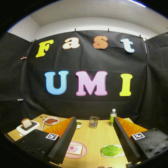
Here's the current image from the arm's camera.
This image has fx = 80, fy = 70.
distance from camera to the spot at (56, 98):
92.4 cm
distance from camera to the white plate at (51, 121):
72.3 cm
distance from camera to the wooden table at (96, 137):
45.6 cm
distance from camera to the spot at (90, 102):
86.5 cm
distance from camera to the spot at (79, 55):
88.7 cm
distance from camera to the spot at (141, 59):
79.5 cm
